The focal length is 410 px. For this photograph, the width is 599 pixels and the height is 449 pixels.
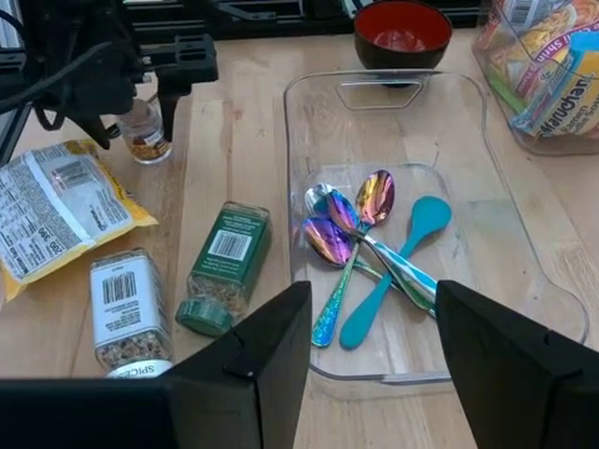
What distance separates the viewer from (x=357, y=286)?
0.343 m

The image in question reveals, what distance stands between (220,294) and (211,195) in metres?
0.136

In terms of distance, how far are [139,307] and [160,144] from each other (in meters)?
0.188

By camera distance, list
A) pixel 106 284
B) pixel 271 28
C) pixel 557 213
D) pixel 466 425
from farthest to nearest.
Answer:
pixel 271 28
pixel 557 213
pixel 106 284
pixel 466 425

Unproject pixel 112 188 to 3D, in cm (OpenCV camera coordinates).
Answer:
(-17.0, -3.3, 38.5)

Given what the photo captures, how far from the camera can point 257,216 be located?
342mm

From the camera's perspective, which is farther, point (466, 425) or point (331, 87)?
point (331, 87)

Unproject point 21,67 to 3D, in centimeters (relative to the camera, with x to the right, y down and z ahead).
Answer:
(-20.9, -11.8, 32.2)

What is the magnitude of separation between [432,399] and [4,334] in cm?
33.7

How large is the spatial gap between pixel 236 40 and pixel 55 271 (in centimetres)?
37.1

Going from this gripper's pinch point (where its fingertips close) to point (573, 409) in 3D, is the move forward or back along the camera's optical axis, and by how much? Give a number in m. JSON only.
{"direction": "back", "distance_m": 0.057}

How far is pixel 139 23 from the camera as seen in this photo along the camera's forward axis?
1.865ft

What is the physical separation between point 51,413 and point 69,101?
340 mm

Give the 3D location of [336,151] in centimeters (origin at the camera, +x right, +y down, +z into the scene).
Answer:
(4.1, -7.9, 43.6)

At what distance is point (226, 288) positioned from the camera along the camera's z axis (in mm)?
306

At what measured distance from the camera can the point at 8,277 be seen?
0.337 m

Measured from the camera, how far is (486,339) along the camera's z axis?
74mm

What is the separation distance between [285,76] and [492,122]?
0.846ft

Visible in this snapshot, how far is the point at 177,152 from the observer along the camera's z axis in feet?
1.455

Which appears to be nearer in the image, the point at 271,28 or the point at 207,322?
the point at 207,322

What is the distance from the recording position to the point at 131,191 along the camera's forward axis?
1.365 ft

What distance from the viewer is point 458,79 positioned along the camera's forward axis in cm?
49.9

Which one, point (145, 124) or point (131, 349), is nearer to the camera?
point (131, 349)

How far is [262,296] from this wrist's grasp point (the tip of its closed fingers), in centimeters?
24.6

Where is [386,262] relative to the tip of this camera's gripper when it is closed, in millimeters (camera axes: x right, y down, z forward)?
(55, 13, 234)

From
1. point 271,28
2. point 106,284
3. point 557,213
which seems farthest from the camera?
point 271,28

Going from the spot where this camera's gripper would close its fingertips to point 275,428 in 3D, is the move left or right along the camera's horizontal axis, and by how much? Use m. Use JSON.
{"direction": "left", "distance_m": 0.024}
